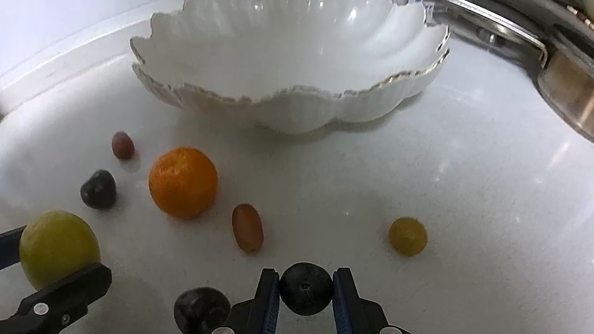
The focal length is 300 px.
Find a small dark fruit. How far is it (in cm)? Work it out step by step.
Location: (306, 289)
Edges: (286, 269), (325, 307)
Size in pixels = sqrt((325 - 286)^2 + (307 - 269)^2) = 54 px
Actual size ≈ 2.2 cm
Depth = focal length * actual size / size in pixels = 300 * 2.2 / 54 = 12.2 cm
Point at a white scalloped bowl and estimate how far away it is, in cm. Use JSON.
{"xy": [296, 105], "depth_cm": 15.7}
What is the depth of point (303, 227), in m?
0.18
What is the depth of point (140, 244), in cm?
17.2
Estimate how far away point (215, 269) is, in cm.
16.4
